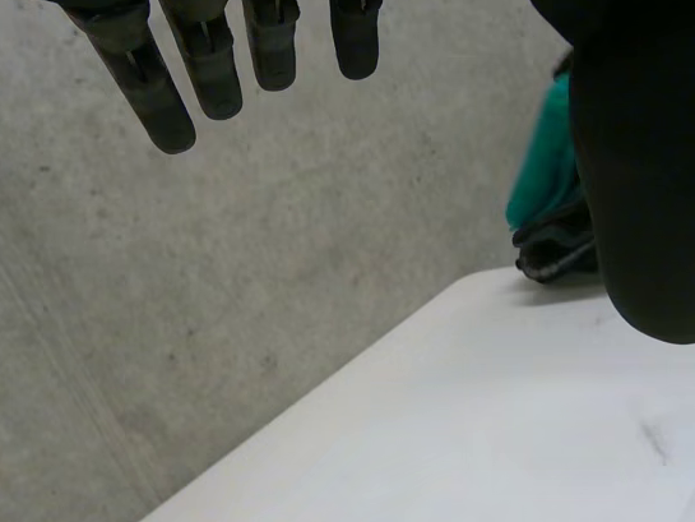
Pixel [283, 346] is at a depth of 74.8 centimetres.
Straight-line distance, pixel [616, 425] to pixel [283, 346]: 48.4 centimetres.
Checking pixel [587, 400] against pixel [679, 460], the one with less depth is pixel [679, 460].
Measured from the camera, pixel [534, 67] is 122.9 centimetres away.
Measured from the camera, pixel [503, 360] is 55.1 centimetres away.
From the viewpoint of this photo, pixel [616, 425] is 36.7 centimetres away.
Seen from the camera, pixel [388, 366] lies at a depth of 70.1 centimetres.
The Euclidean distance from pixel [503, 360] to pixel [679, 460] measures 24.4 centimetres.
